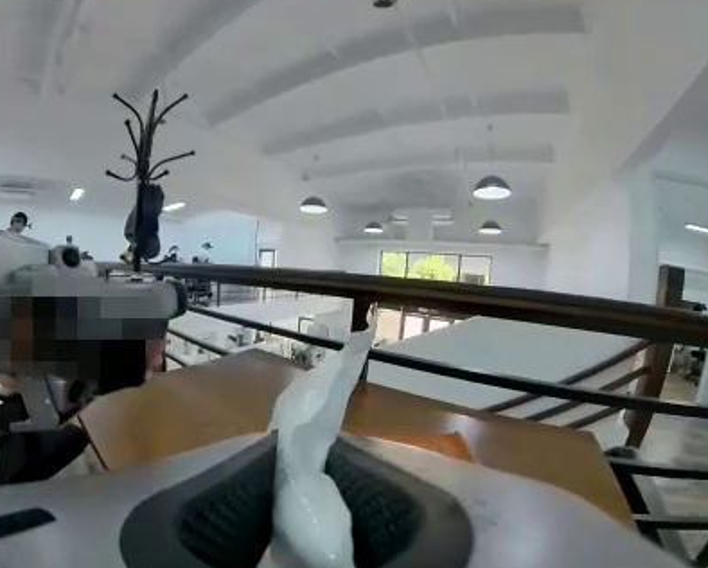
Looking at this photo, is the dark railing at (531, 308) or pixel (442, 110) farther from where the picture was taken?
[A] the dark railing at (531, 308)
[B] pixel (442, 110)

B

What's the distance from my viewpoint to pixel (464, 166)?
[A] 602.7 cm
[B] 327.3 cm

A

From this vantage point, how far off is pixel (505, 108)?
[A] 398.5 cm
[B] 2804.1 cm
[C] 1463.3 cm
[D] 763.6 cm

A

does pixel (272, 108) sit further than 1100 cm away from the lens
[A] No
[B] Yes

A

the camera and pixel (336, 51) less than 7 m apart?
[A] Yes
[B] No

A

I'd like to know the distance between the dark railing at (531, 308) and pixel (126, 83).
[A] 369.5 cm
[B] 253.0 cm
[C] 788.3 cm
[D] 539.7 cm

D

